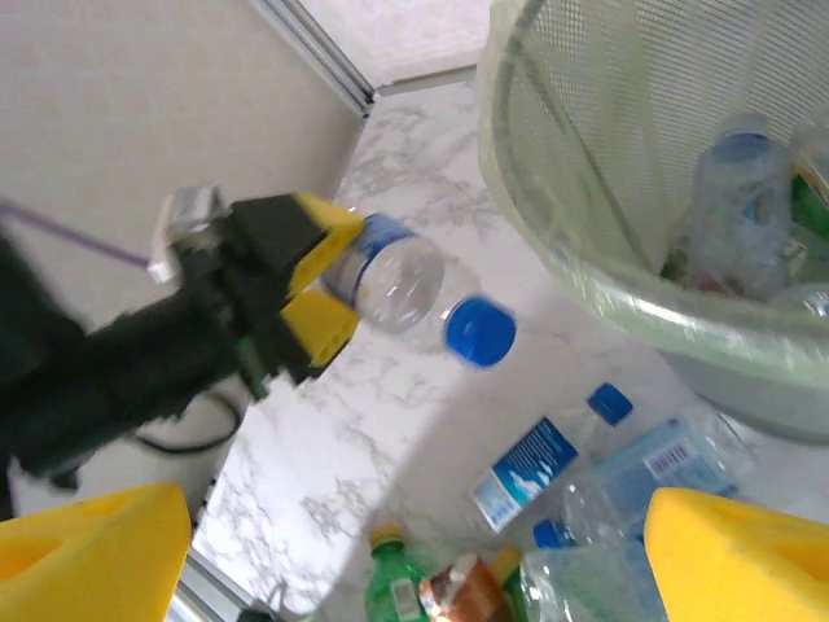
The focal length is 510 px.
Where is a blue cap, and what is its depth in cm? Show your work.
Pixel: (479, 333)
Edge pixels: (452, 312), (508, 350)
Size in the image = sqrt((508 - 452)^2 + (350 - 312)^2) = 68 px
Physical size: about 3.1 cm
Distance from the camera = focal length * physical size / size in the image = 510 * 3.1 / 68 = 23.2 cm
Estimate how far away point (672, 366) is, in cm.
39.4
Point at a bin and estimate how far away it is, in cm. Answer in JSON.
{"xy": [605, 96], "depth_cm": 29.5}
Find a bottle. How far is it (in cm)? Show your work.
Pixel: (412, 290)
Edge pixels: (399, 339), (451, 255)
Size in the image = sqrt((451 - 399)^2 + (339 - 255)^2) = 99 px
Physical size: about 4.9 cm
Distance from the camera = focal length * physical size / size in the image = 510 * 4.9 / 99 = 25.2 cm
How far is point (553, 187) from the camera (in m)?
0.21
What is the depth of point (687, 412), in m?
0.35
